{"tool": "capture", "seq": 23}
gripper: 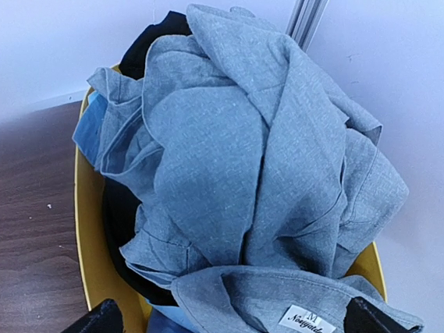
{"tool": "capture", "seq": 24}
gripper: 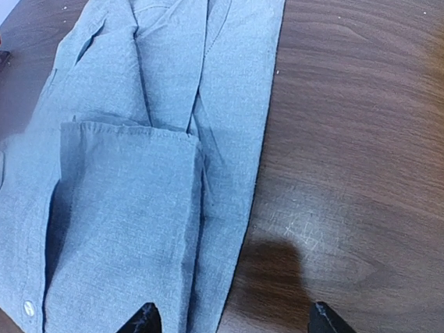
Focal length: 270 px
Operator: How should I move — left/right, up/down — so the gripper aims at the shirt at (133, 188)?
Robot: left: 6.7 cm, up: 1.2 cm
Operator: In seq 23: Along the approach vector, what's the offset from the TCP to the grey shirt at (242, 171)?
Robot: 4.4 cm
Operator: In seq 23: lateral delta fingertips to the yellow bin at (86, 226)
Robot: left: 10.6 cm
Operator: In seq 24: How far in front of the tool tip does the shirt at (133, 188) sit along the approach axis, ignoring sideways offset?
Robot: 9.1 cm
